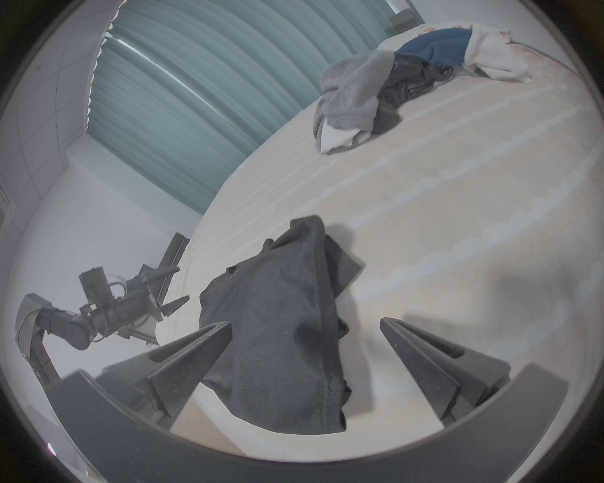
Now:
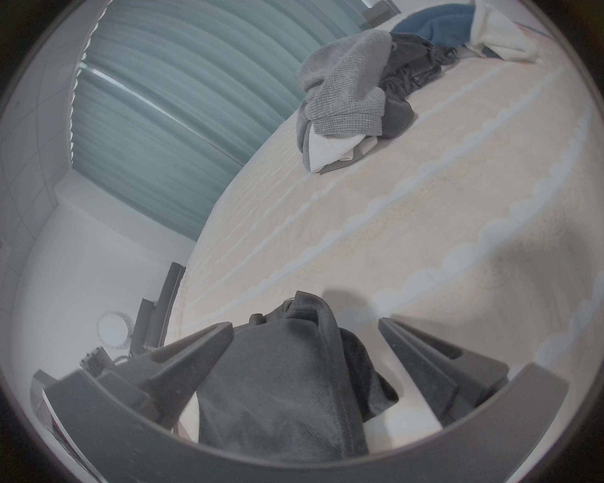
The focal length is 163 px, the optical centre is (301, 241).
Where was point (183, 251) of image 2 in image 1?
[189, 223]
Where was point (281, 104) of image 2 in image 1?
[300, 93]
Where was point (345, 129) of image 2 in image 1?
[347, 124]
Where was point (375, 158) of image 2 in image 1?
[366, 146]
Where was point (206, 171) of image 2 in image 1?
[221, 148]
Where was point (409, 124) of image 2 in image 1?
[394, 124]
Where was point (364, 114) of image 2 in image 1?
[361, 115]
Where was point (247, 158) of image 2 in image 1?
[262, 140]
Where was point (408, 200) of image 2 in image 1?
[379, 170]
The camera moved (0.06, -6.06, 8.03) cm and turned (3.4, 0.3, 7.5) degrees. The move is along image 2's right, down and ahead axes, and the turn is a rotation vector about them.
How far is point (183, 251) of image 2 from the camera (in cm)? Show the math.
In image 1: (189, 223)
Lens distortion: too large to triangulate
Depth by eye ~ 217.6 cm
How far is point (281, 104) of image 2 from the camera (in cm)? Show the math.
In image 1: (300, 93)
Lens distortion: too large to triangulate
Depth by eye ~ 105.2 cm
